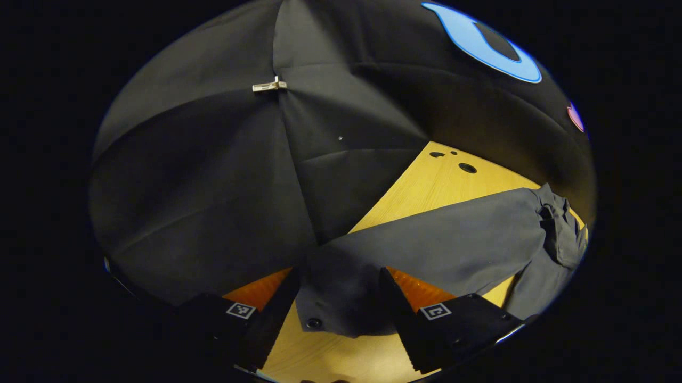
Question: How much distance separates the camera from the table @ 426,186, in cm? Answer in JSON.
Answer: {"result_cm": 32.1}

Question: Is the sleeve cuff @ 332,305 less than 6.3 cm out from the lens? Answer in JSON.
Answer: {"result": false}

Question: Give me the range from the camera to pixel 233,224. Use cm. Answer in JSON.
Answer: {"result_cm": 41.2}

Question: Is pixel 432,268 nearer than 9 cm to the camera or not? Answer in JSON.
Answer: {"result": false}

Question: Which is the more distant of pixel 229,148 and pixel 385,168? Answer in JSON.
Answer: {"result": "pixel 385,168"}

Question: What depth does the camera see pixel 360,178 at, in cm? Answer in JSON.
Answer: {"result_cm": 59.7}

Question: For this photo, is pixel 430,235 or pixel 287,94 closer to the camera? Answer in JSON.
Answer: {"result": "pixel 430,235"}

